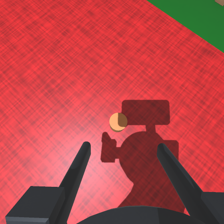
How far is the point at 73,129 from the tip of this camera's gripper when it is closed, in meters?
0.116

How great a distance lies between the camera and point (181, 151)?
22.3 centimetres

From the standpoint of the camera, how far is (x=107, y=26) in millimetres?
280

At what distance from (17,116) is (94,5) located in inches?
11.19

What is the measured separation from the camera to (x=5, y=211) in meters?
0.203

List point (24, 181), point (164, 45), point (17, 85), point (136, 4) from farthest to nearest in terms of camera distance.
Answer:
point (136, 4) > point (164, 45) > point (17, 85) > point (24, 181)

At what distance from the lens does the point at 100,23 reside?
281 mm

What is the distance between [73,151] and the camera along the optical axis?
223mm

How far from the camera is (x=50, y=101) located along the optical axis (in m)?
0.242

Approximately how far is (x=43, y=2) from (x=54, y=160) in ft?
1.113

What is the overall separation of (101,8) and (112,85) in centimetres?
18.5

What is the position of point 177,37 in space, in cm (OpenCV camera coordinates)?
(13.7, -15.5, 27.4)

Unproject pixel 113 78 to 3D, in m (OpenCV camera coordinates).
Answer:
(0.003, -0.065, 0.253)

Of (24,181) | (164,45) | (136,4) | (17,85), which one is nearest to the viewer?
(24,181)

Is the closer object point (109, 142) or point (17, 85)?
point (109, 142)

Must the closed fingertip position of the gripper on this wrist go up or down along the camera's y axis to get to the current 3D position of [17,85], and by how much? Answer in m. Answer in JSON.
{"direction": "up", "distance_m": 0.093}

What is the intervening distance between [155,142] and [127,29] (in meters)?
0.238

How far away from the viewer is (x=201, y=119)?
0.236m

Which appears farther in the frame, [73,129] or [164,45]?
[164,45]

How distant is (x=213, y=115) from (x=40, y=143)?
0.311 m

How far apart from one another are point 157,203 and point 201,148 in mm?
117

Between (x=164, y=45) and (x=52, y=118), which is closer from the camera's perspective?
(x=52, y=118)

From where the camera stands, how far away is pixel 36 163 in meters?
0.219

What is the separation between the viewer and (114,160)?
0.721 ft

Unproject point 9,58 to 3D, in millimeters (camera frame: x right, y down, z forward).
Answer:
(-205, -107, 262)

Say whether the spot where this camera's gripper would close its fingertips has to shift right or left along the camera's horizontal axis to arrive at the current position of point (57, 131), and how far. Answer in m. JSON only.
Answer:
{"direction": "left", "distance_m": 0.109}

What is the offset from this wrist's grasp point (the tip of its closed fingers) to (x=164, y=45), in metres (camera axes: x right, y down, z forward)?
(0.094, -0.179, 0.121)
